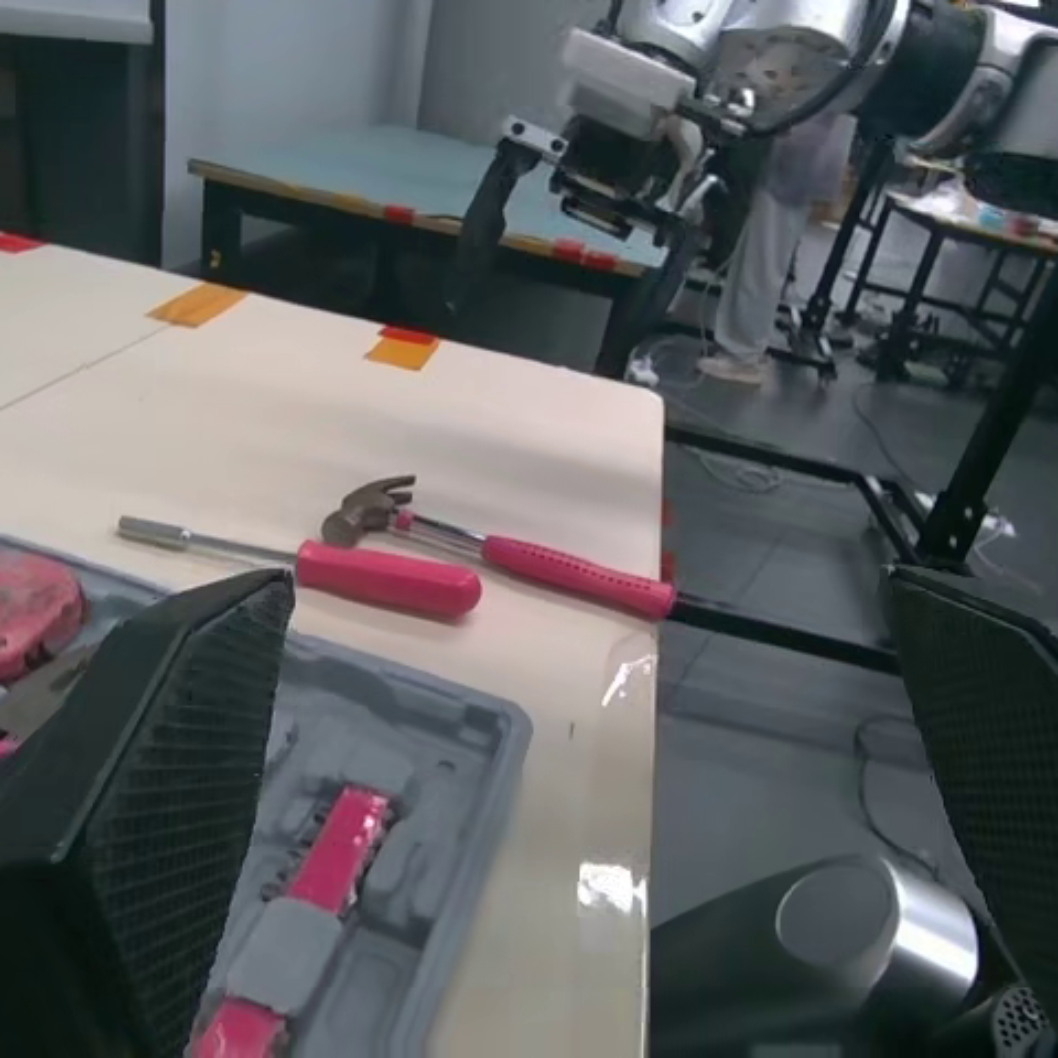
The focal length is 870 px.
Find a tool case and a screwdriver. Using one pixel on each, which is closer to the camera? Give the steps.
Tool case: pixel (344, 979), depth ≈ 23.1 cm
Screwdriver: pixel (433, 589), depth ≈ 39.7 cm
Depths: 23.1 < 39.7
Closer: tool case
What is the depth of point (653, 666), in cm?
40.6
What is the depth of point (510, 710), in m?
0.32
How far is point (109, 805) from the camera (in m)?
0.06
